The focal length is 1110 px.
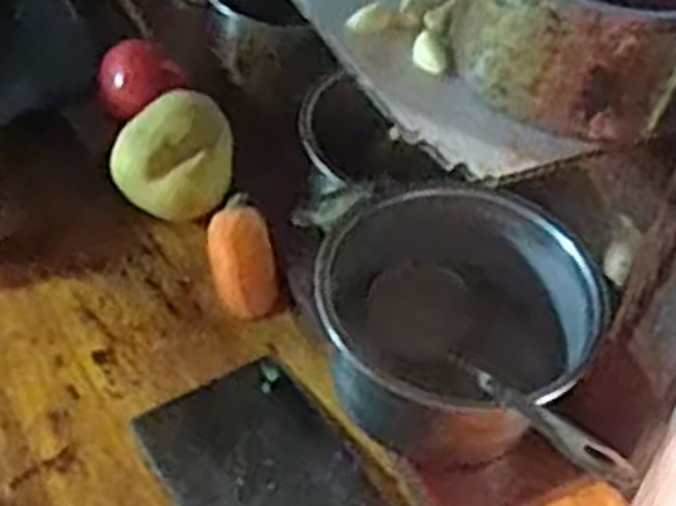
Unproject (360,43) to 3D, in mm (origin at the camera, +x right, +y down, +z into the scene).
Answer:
(10, -100, 532)

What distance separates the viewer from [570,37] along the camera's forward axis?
0.469 m

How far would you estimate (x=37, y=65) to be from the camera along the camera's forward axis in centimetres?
80.2

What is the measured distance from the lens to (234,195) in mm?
723

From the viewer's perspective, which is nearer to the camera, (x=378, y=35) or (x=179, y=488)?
(x=378, y=35)

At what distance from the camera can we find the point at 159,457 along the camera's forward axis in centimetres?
63.5

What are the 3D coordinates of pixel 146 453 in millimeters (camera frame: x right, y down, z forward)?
(-110, 115, 635)

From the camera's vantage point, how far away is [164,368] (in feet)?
2.222

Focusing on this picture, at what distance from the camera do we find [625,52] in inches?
18.64

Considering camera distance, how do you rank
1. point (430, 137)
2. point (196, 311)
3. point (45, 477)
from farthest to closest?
point (196, 311)
point (45, 477)
point (430, 137)

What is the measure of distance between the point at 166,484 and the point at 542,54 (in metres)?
0.318

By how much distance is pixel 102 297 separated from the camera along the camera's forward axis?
2.333 feet

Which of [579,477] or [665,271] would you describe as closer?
[665,271]

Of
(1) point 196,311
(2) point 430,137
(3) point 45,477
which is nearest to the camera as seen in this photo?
(2) point 430,137

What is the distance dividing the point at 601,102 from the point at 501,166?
0.051 meters

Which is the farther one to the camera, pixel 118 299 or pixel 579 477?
pixel 118 299

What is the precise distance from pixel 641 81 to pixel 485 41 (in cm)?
6.9

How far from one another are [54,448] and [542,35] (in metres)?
0.362

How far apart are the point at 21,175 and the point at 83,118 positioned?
70mm

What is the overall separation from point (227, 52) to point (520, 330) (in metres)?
0.278

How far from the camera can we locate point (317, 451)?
63.9 centimetres

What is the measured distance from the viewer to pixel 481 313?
0.669 m

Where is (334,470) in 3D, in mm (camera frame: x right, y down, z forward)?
(-2, 123, 632)
